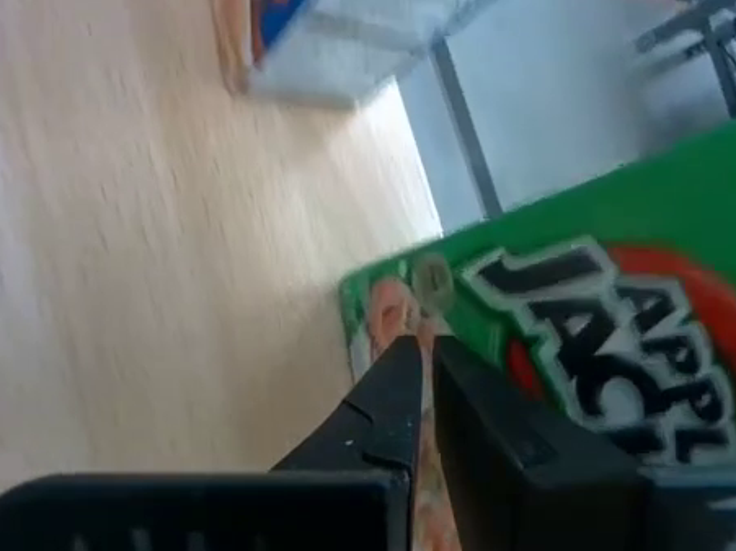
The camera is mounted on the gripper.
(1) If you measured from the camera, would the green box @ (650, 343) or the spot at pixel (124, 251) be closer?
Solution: the green box @ (650, 343)
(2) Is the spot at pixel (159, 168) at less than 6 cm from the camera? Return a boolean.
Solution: false
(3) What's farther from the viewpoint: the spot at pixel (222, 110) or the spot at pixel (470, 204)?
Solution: the spot at pixel (470, 204)
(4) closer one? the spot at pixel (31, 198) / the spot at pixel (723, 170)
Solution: the spot at pixel (723, 170)
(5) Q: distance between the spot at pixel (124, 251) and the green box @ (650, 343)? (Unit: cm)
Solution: ~10.4 cm
